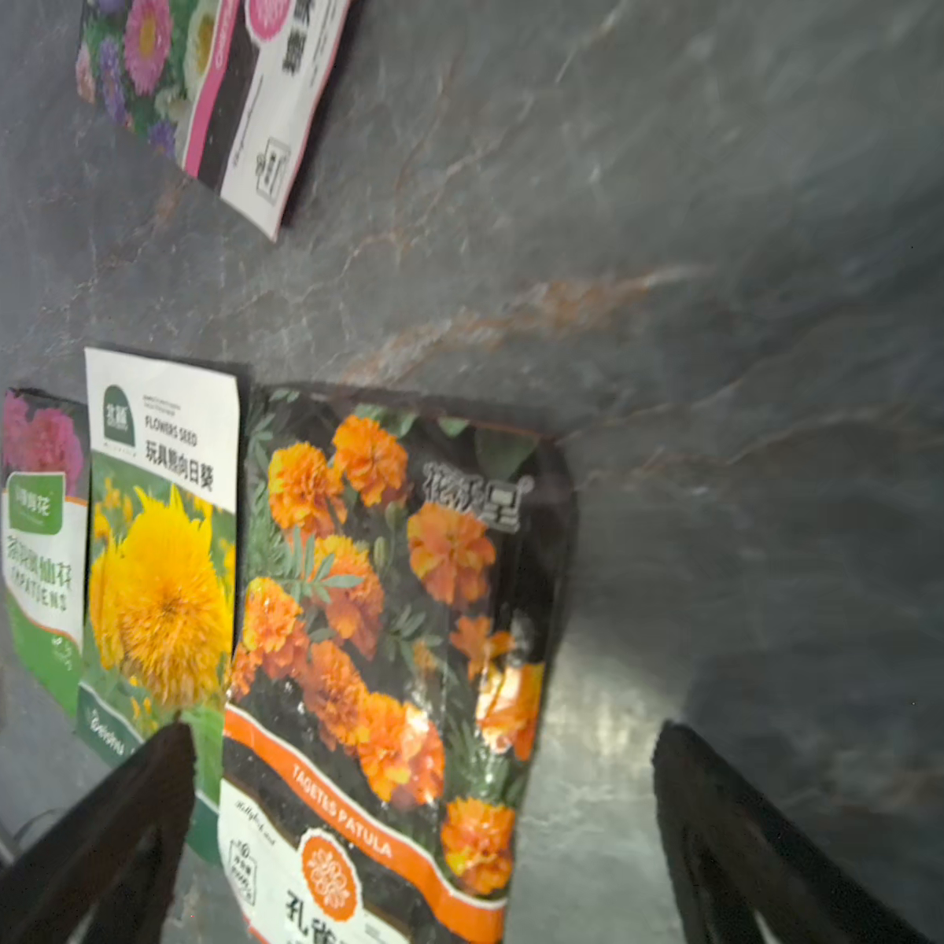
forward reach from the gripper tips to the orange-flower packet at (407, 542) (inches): 1.8
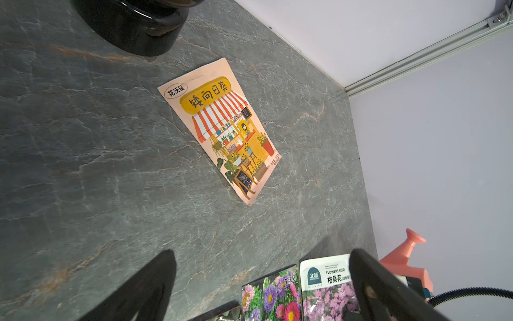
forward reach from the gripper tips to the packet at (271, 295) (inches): 3.1
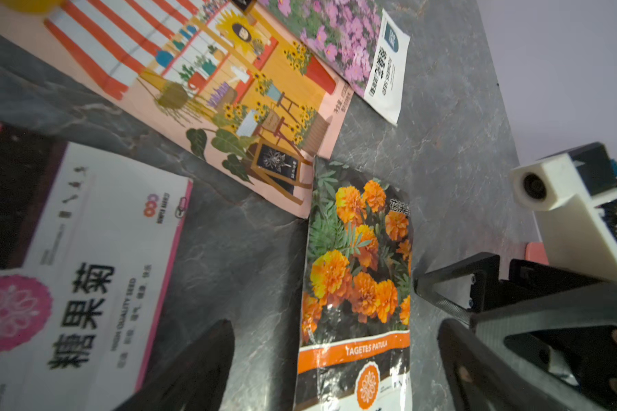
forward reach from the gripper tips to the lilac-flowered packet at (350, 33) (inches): 6.6
